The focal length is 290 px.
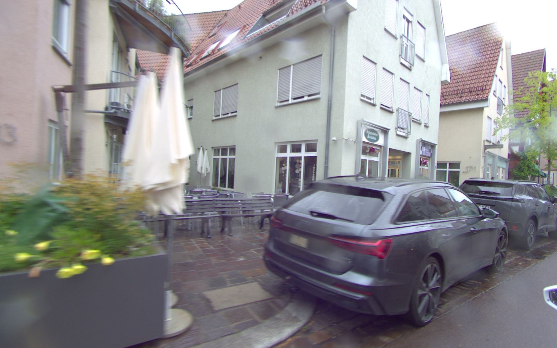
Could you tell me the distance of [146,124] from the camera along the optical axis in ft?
9.24

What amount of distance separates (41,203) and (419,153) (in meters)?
13.8

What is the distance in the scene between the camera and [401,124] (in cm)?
1196

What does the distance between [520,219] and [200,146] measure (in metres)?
13.6

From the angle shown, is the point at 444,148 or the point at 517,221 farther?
the point at 444,148

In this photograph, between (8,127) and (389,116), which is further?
(389,116)

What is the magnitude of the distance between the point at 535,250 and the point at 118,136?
11.5 meters

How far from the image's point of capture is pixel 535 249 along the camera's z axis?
6.16m

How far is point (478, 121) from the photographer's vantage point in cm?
1672

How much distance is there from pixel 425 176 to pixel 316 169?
7.48m

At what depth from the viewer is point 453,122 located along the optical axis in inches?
696

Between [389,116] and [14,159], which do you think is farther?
[389,116]

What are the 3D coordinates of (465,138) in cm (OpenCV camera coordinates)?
(1115, -220, 1721)

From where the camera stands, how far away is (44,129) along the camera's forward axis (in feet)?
17.5

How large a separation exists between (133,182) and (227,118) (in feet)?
37.5

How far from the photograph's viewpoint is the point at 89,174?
6.91m

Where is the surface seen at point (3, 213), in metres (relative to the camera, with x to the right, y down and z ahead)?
(-2.46, 0.32, 2.54)

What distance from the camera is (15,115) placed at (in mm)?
4831

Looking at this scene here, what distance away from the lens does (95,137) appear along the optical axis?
22.9ft

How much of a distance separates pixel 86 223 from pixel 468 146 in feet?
64.5

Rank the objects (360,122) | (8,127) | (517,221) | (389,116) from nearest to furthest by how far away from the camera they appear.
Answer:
(8,127), (517,221), (360,122), (389,116)

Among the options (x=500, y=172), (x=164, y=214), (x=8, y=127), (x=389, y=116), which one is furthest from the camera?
(x=500, y=172)

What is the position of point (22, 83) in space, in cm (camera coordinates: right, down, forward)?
(-439, -152, 486)
